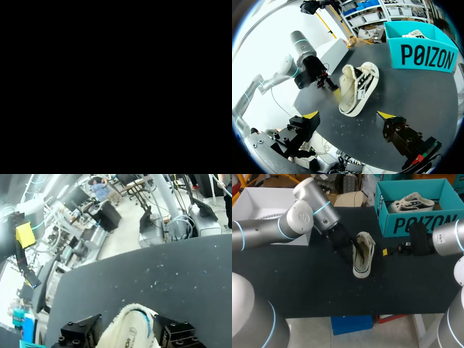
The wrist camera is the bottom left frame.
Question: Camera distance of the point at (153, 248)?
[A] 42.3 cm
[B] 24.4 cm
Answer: B

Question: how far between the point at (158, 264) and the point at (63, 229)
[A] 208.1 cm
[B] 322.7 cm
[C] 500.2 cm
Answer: A

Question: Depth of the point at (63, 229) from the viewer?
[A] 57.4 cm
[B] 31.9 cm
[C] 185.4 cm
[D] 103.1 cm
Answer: C

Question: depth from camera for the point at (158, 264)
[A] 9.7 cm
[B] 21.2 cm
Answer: B

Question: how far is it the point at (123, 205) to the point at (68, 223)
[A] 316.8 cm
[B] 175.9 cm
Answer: B

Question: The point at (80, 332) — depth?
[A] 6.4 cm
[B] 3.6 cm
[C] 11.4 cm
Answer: A

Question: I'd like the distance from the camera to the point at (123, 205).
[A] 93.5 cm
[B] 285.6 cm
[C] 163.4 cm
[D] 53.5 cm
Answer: B

